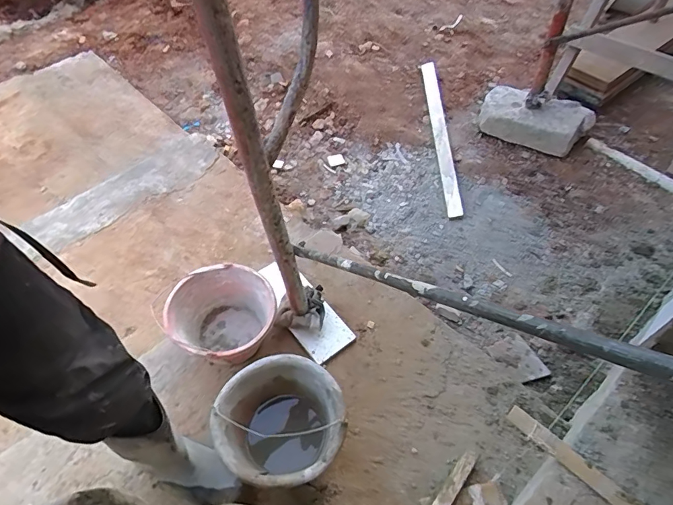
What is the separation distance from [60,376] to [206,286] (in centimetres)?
57.8

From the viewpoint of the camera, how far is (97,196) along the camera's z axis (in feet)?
5.154

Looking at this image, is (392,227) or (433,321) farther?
(392,227)

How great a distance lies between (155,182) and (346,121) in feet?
2.687

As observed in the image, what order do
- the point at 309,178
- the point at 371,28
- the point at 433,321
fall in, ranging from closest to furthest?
the point at 433,321, the point at 309,178, the point at 371,28

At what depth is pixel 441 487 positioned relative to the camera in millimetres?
909

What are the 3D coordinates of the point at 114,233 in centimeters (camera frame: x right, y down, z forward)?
(-74.1, -6.4, 148.3)

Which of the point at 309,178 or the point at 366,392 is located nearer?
the point at 366,392

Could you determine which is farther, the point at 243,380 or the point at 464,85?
the point at 464,85

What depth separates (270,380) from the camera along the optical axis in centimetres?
96.5

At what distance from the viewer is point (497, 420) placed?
1015 millimetres

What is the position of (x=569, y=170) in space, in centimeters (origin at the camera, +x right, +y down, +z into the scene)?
(84.0, -29.7, 159.8)

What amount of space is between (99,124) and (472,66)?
1.686 meters

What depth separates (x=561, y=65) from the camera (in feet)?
5.841

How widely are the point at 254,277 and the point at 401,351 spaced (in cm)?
41.1

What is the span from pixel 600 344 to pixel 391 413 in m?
0.724

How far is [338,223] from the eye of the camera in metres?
1.663

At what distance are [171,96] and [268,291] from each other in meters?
1.619

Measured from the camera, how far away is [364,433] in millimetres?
1008

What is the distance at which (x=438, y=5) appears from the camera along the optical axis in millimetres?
2338

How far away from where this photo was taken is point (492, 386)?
105.0 cm

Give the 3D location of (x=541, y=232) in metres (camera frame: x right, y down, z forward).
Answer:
(0.693, -0.067, 1.499)

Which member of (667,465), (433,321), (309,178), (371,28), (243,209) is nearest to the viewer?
(667,465)
